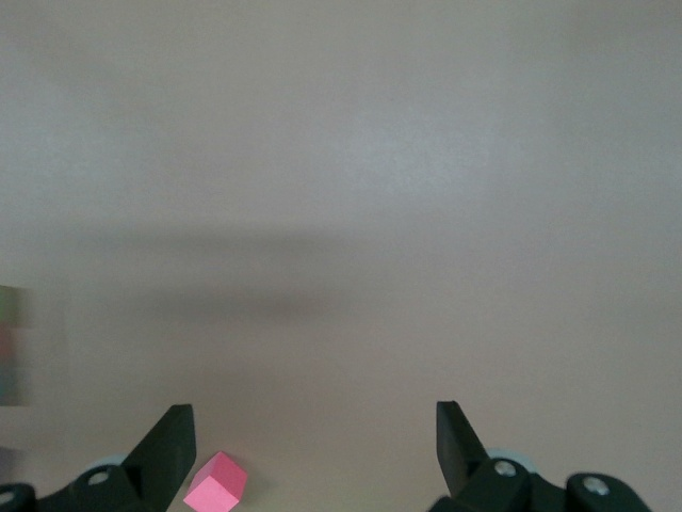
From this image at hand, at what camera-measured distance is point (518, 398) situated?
25.08 inches

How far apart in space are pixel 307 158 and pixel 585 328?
0.485m

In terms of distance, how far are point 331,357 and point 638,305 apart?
18.42 inches

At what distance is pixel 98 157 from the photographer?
0.579 meters

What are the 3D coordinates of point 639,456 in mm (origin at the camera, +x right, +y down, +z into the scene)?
(473, 316, 652)

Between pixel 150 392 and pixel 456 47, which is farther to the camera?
pixel 150 392

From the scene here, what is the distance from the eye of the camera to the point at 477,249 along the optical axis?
1.967ft

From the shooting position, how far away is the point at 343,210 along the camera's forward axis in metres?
0.591

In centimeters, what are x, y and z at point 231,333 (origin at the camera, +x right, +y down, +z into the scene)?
(-16.8, 11.4, 62.1)

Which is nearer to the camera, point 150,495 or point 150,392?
point 150,495

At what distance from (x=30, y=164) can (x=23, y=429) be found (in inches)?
16.24

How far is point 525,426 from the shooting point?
25.38 inches

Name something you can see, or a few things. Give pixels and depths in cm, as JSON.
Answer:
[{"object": "loose pink-red block", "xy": [214, 483], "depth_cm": 59.8}]

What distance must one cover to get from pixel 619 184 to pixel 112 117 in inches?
28.46

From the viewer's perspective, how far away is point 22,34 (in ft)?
1.814

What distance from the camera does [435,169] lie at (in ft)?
1.909

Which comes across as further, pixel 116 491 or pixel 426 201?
pixel 426 201

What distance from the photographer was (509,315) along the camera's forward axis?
61.5 centimetres
